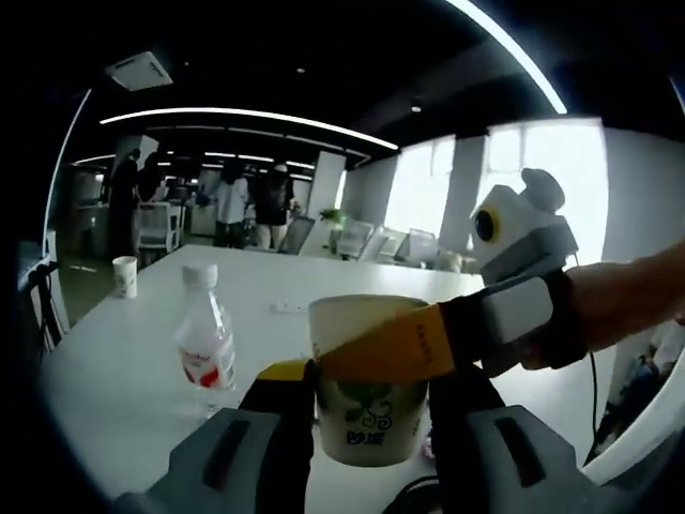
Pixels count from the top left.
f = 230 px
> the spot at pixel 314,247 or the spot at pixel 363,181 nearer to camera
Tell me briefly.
The spot at pixel 314,247.
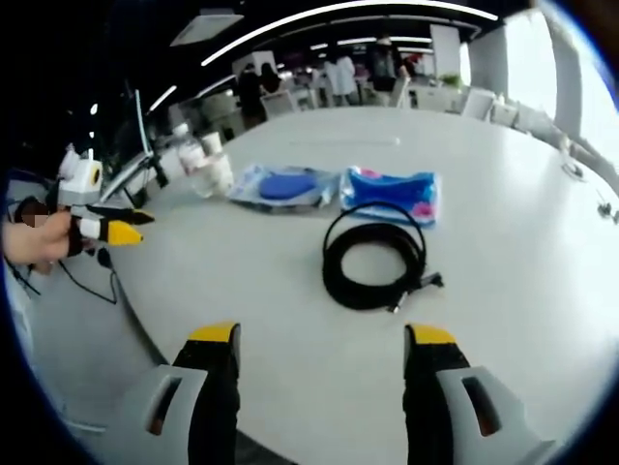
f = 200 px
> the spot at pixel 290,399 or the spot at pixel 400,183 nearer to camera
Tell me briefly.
The spot at pixel 290,399.
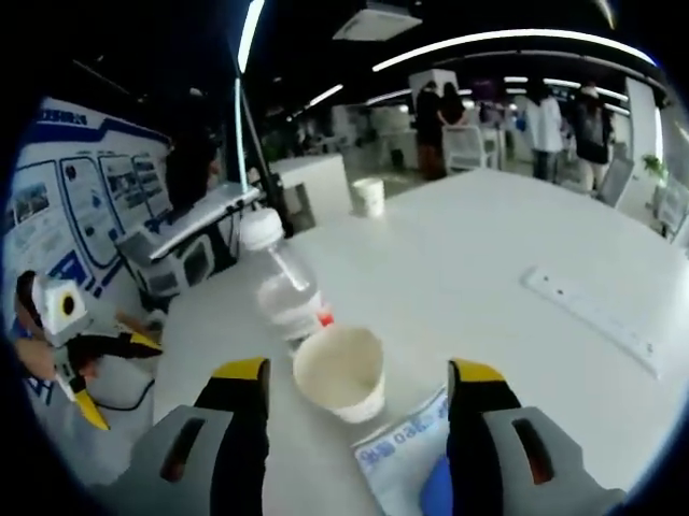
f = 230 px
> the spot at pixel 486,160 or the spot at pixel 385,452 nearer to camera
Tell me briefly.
The spot at pixel 385,452.
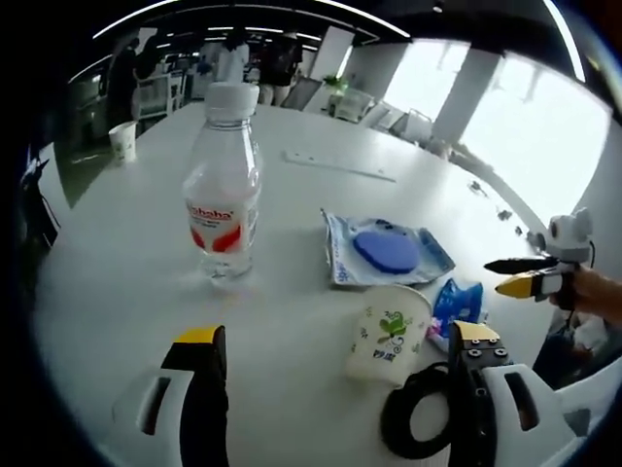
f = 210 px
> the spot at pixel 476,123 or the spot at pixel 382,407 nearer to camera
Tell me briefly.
The spot at pixel 382,407.
